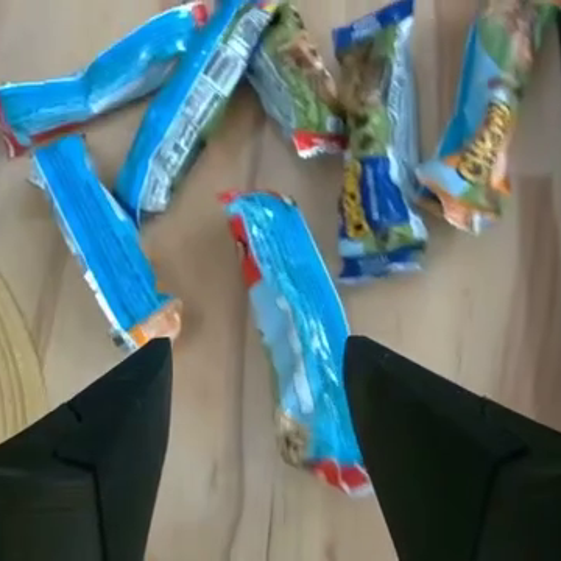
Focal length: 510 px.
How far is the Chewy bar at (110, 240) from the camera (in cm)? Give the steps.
Actual size ≈ 2.9 cm
Edge pixels: (77, 258), (136, 228)
Size in the image = √((136 - 77)² + (258 - 228)²) = 66 px
Distance from the camera = focal length × actual size / size in the image = 510 × 2.9 / 66 = 22.4 cm
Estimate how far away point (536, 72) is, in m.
0.226
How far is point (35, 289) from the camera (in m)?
0.255
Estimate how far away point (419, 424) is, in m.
0.075
